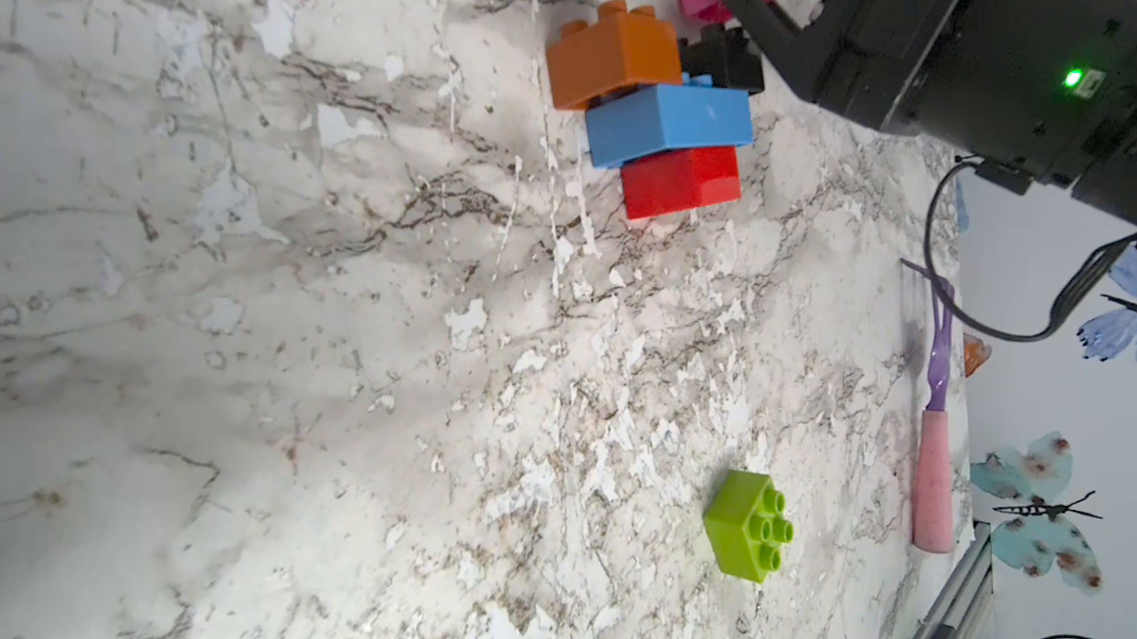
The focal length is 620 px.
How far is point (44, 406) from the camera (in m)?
0.114
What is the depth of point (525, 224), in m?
0.199
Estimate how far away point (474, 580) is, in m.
0.182
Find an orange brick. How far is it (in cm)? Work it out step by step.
Pixel: (611, 55)
Opposite edges: (549, 68), (675, 34)
Size in pixels = √((675 − 549)² + (68 − 34)²) = 131 px
True size ≈ 4.2 cm
Distance from the camera = focal length × true size / size in pixels = 620 × 4.2 / 131 = 19.9 cm
